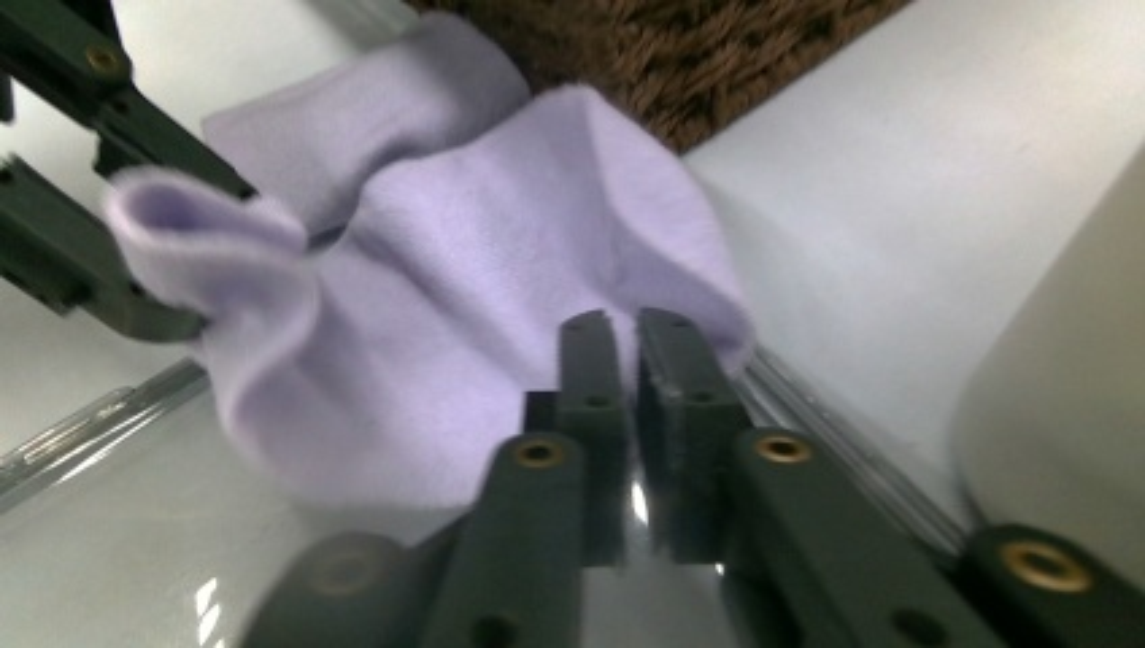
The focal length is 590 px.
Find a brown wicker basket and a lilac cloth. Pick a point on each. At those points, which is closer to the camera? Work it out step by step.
Brown wicker basket: at (684, 60), depth: about 13.9 cm
Lilac cloth: at (376, 346), depth: about 11.3 cm
Comparison: 11.3 < 13.9
Closer to the camera: lilac cloth
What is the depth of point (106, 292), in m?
0.109
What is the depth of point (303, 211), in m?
0.159
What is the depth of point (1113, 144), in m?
0.137
